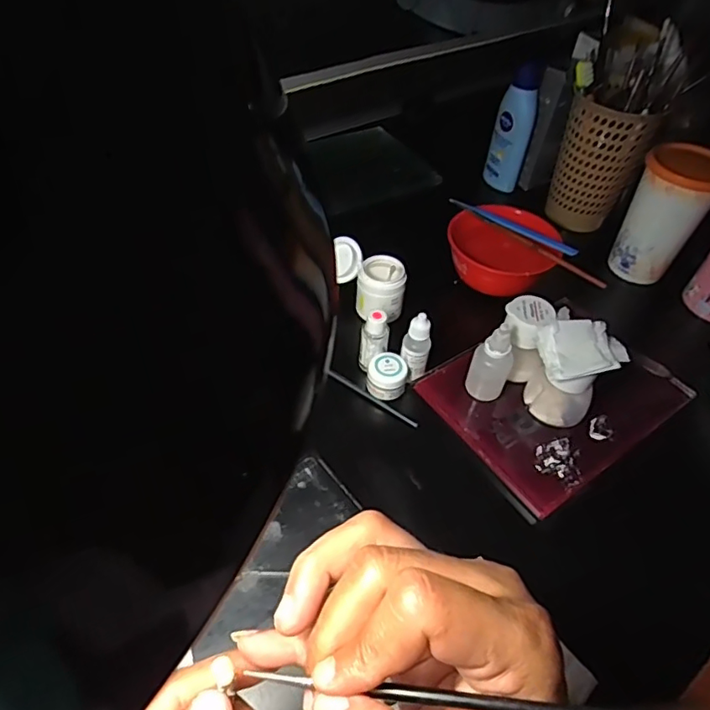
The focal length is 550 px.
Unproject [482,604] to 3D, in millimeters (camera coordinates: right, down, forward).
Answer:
(40, 78, 171)

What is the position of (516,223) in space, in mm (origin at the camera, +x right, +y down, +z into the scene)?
(162, -132, 549)

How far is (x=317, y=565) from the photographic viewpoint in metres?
0.201

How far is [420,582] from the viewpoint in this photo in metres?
0.168

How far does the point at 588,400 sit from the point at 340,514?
8.92 inches

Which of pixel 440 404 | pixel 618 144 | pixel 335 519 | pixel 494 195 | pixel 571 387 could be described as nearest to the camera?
pixel 335 519

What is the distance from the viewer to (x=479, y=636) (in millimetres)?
165

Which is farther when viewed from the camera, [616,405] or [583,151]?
[583,151]

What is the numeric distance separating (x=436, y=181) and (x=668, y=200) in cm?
26.6

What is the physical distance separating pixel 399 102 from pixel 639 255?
427mm

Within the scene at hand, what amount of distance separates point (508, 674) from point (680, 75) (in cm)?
58.3

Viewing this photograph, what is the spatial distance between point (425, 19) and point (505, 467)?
432mm

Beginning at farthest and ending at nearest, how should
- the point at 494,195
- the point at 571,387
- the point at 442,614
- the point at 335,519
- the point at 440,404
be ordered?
the point at 494,195 → the point at 440,404 → the point at 571,387 → the point at 335,519 → the point at 442,614

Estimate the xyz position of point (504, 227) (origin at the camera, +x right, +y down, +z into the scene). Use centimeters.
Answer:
(14.9, -12.6, 54.5)

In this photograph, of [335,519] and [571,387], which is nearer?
[335,519]

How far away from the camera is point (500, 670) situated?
16.7 centimetres

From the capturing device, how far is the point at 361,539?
20.7 centimetres

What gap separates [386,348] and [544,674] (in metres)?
0.317

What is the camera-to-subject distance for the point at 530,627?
17.3 cm

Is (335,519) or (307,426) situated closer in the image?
(335,519)

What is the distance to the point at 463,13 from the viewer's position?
52.4 centimetres

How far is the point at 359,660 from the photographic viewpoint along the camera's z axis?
0.171 m

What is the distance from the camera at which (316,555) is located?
20.3 centimetres
